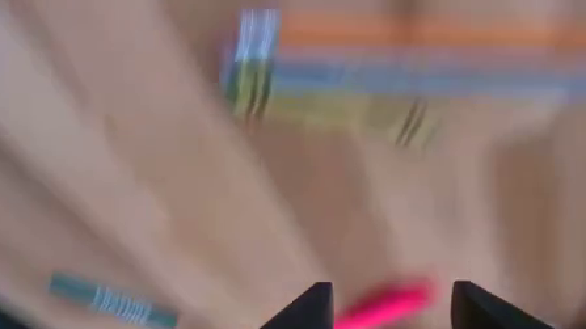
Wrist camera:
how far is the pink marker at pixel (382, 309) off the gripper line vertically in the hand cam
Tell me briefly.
Looks like 3.7 inches down.

